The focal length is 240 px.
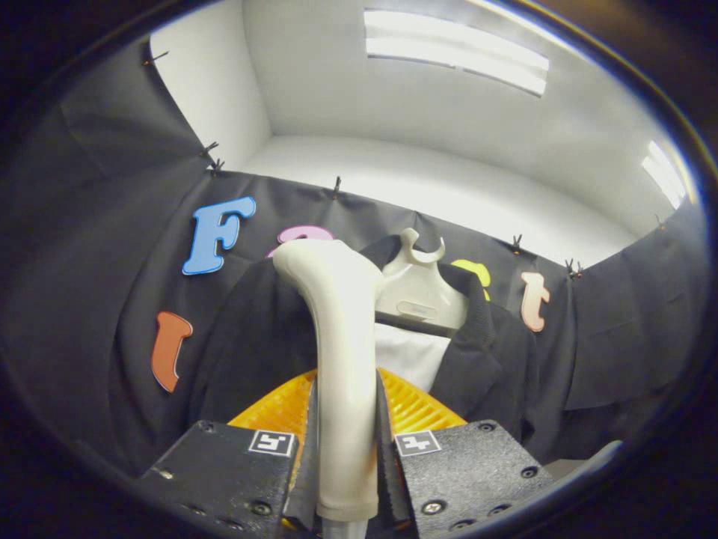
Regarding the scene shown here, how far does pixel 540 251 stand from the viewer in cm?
96.3

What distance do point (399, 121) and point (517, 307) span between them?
157.1 cm

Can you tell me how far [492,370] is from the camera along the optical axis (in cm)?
18.1

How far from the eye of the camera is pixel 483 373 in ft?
0.583

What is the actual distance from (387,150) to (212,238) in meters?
1.383

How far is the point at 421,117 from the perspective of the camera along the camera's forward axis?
4.357 ft

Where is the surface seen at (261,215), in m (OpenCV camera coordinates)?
(-0.351, -0.226, 0.801)

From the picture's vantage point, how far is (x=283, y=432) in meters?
0.068

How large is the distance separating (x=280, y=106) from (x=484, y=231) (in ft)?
6.223

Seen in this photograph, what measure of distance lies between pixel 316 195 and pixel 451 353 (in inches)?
34.01

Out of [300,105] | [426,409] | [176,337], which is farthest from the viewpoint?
[300,105]

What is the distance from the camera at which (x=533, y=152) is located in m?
1.178

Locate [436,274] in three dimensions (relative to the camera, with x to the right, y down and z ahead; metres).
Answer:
(0.088, 0.006, 0.264)

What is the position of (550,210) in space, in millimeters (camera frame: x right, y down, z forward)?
(1296, -458, 1177)

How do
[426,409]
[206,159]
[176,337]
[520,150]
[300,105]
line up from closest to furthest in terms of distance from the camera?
1. [426,409]
2. [176,337]
3. [206,159]
4. [520,150]
5. [300,105]

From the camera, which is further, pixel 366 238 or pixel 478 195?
pixel 478 195

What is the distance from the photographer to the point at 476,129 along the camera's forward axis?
1.251 meters

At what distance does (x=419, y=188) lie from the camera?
1.293m

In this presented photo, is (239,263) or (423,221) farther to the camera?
(423,221)

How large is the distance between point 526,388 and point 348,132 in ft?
6.652

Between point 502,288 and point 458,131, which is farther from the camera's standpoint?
point 458,131

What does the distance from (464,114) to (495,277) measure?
1.320m

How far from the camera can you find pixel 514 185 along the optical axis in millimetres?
1288
